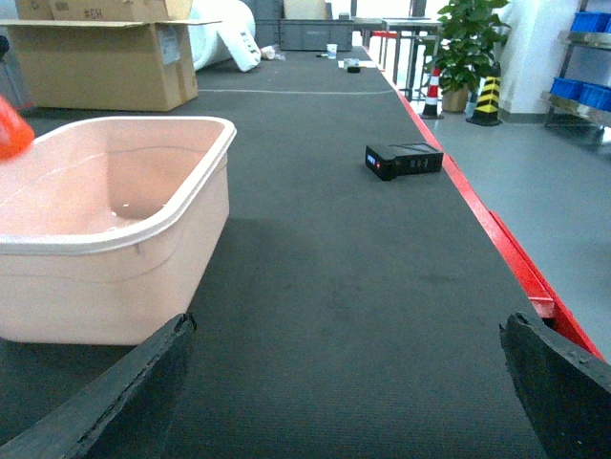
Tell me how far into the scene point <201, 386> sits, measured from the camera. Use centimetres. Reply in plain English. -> Point <201, 386> lies at roughly 34.0 centimetres from the camera.
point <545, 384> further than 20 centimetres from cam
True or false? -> false
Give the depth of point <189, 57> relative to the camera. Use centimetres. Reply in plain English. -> Point <189, 57> sits 133.3 centimetres from the camera.
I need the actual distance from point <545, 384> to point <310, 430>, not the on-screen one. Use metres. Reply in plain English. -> The distance of point <545, 384> from point <310, 430> is about 0.264 metres.
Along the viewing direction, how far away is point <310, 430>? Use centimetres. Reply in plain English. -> The range from the camera to point <310, 430> is 31.1 centimetres.
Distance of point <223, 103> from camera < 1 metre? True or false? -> false
